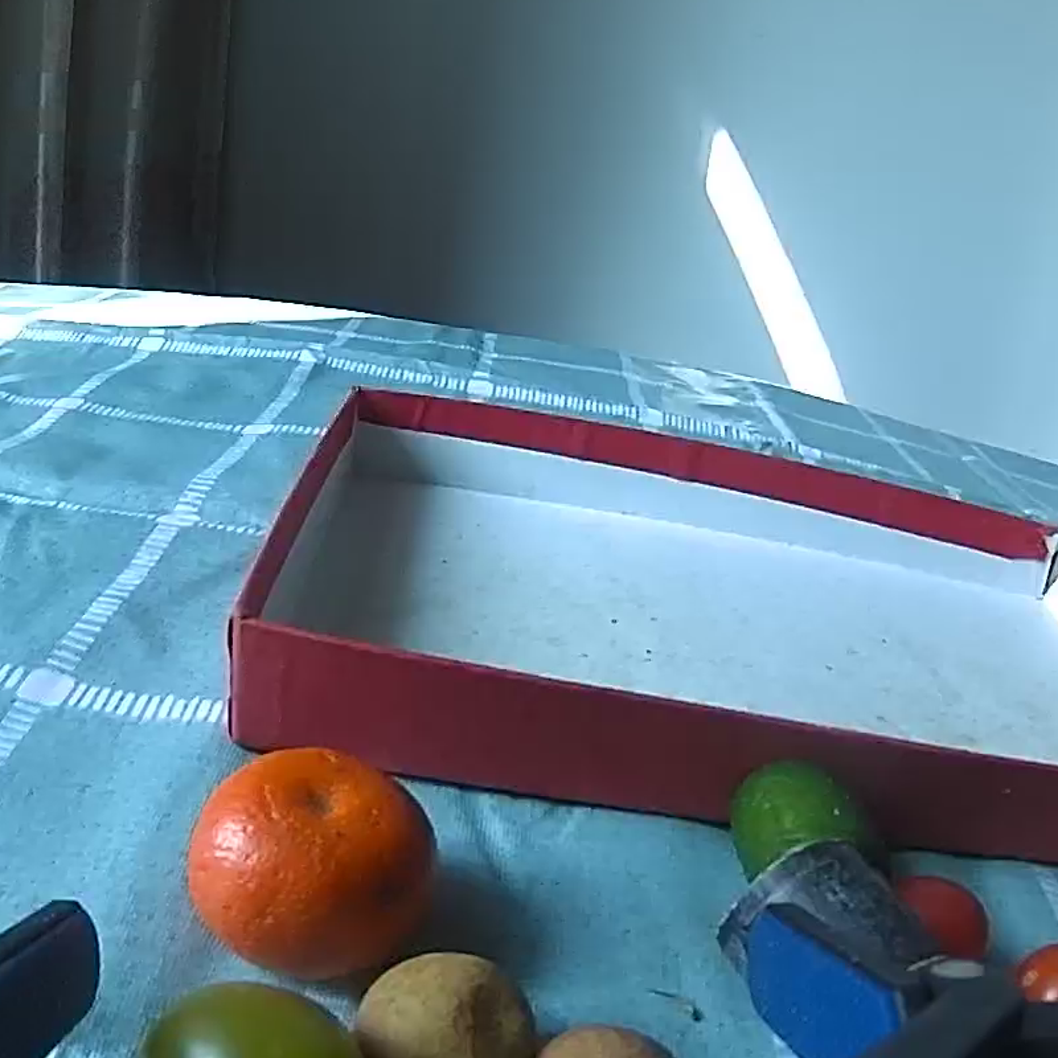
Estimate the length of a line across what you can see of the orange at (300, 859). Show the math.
True size ≈ 4.4 cm
Edges: (192, 829), (431, 896)
Size in the image = sqrt((431 - 192)^2 + (896 - 829)^2) = 248 px
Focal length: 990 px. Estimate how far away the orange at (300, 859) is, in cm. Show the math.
Distance = focal length * true size / size in the image = 990 * 4.4 / 248 = 17.6 cm
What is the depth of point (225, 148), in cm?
120.6
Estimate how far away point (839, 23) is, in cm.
88.4
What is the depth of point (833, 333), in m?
1.06
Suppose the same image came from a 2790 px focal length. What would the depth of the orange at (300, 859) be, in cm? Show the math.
Distance = focal length * true size / size in the image = 2790 * 4.4 / 248 = 49.5 cm
